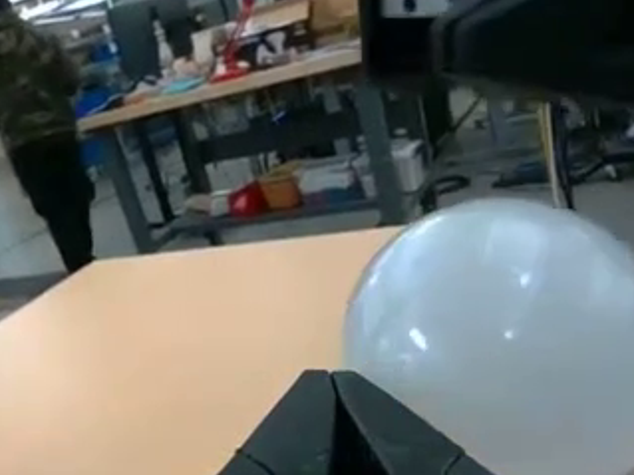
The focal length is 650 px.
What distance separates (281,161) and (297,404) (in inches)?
120.40

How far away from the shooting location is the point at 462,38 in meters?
0.15

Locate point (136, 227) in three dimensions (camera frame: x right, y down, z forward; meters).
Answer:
(-0.792, -0.042, 2.773)

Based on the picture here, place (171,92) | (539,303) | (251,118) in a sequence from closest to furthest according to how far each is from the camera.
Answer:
(539,303) < (171,92) < (251,118)

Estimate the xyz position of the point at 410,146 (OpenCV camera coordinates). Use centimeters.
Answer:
(34.6, -34.0, 249.2)

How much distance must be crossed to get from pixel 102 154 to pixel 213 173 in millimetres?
740

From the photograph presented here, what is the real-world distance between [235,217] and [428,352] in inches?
107.03

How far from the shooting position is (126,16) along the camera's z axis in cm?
297.6

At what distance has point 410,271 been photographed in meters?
0.13

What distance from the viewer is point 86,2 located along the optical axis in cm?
505.4

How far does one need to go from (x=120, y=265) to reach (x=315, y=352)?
63.8 centimetres

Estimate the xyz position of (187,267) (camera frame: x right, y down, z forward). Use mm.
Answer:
(-230, 53, 1125)

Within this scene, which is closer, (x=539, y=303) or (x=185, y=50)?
(x=539, y=303)

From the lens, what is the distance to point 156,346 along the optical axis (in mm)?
831

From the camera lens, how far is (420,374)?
11.4 centimetres

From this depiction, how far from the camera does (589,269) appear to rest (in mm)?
123

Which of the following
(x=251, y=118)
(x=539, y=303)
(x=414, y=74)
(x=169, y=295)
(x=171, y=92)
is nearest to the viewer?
(x=539, y=303)

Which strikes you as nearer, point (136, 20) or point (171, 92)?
point (171, 92)

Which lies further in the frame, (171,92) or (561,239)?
(171,92)

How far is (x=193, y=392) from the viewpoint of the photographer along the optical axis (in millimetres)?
690

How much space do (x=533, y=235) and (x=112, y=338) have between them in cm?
85.1

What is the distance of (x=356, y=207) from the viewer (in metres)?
2.53

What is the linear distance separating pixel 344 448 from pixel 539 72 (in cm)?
11.6
